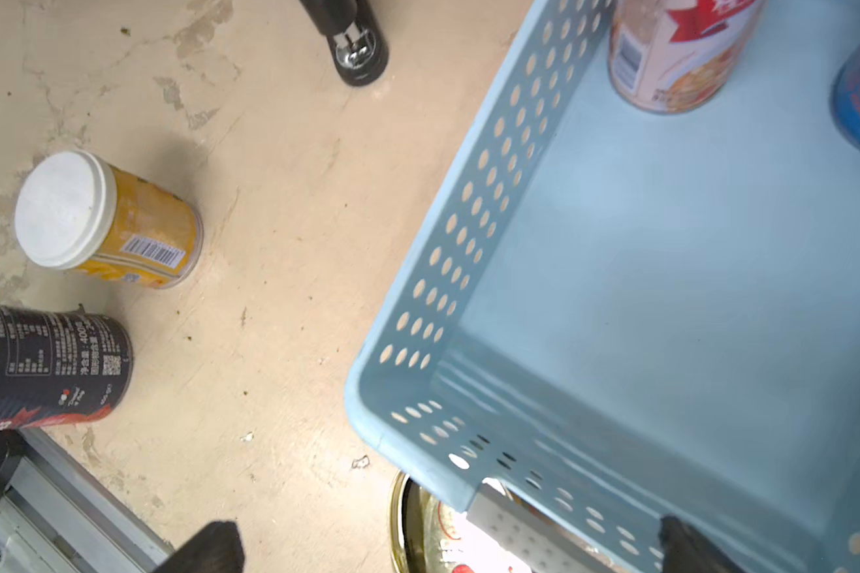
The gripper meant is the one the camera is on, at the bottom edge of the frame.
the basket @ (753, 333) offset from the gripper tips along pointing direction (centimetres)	12.8
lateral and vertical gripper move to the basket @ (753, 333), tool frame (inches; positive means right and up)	(5.9, -0.9)
